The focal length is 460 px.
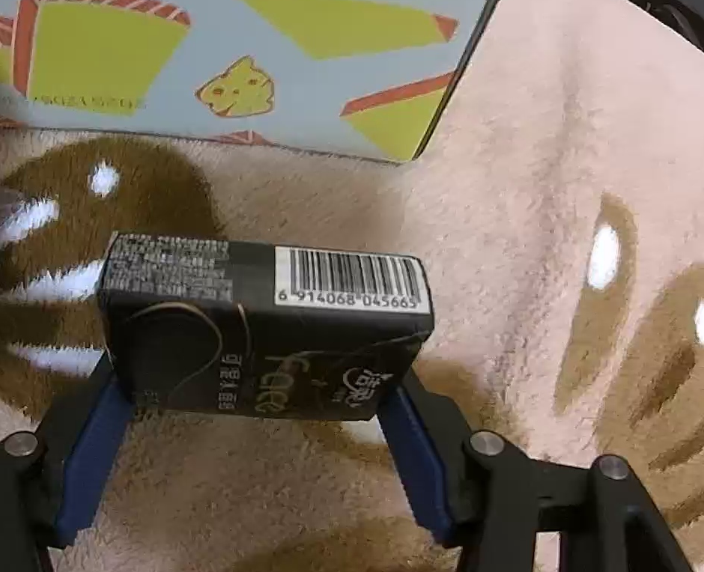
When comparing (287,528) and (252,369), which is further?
(287,528)

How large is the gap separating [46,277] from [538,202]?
0.631 feet

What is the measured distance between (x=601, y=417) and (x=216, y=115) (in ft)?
0.61

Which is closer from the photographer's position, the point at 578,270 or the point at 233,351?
the point at 233,351

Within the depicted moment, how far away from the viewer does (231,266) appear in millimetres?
82

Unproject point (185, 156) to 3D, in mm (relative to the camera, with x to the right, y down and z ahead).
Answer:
(-60, -47, 155)

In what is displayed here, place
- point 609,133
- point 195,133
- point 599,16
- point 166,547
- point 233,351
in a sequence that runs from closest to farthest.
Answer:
point 233,351 < point 166,547 < point 195,133 < point 609,133 < point 599,16

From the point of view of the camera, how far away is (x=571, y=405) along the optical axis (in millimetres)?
163

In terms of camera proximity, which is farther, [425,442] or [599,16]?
[599,16]

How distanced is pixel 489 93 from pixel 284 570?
206mm

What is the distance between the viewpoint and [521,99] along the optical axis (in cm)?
19.4

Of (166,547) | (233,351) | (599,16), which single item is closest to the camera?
(233,351)

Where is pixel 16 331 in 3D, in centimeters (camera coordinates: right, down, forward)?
(-11.6, 1.9, 13.1)

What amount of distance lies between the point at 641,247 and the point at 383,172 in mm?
132

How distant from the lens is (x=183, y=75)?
119 mm

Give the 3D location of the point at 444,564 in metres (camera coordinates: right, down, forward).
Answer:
(0.038, 0.098, 0.141)

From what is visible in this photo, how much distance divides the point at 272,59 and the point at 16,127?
11.5 cm

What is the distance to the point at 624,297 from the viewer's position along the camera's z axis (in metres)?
0.18

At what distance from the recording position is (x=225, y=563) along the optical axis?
5.10 inches

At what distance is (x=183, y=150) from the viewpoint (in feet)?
0.51

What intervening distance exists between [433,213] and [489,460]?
0.356 ft

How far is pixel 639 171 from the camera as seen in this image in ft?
0.66

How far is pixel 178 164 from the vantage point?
0.15 meters
